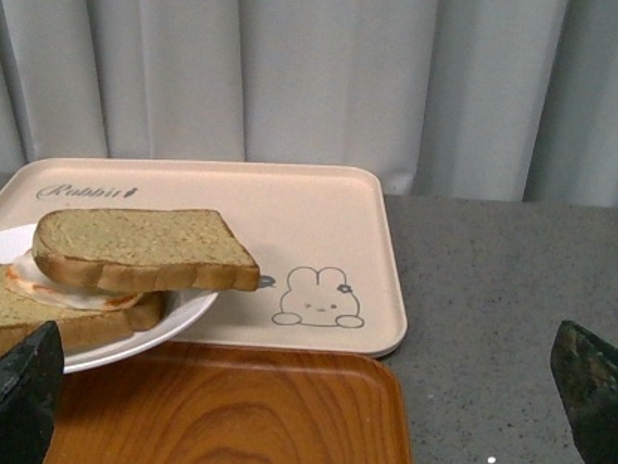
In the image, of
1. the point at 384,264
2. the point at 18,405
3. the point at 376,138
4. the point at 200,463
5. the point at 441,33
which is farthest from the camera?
the point at 376,138

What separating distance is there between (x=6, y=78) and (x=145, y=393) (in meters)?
0.388

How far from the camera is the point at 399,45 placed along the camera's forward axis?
0.541 metres

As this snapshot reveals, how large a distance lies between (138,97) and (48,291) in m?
0.275

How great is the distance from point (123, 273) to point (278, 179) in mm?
276

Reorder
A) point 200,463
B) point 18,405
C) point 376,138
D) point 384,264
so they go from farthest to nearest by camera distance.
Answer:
1. point 376,138
2. point 384,264
3. point 200,463
4. point 18,405

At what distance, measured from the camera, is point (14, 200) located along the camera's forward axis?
560 mm

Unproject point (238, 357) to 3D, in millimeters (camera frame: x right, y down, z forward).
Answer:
(-48, 84, 401)

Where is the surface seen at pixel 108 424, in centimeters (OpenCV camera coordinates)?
(-12.2, 11.7, 35.5)

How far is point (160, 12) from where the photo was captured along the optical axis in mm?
513

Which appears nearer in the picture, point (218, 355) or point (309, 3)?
point (218, 355)

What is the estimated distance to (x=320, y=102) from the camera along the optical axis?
1.900ft

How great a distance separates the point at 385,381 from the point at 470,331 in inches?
3.70

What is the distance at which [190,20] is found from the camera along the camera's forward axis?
52.0 cm

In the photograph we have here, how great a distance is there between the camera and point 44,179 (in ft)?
1.947

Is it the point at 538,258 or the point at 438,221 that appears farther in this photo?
the point at 438,221

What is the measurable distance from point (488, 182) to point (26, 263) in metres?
0.448

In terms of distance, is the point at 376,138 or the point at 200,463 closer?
the point at 200,463

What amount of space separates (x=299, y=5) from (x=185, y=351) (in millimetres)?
320

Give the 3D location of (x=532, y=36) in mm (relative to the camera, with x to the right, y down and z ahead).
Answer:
(196, -173, 537)

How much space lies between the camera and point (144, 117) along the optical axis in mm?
593

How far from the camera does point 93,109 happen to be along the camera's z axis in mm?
581

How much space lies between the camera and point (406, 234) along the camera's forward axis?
547mm
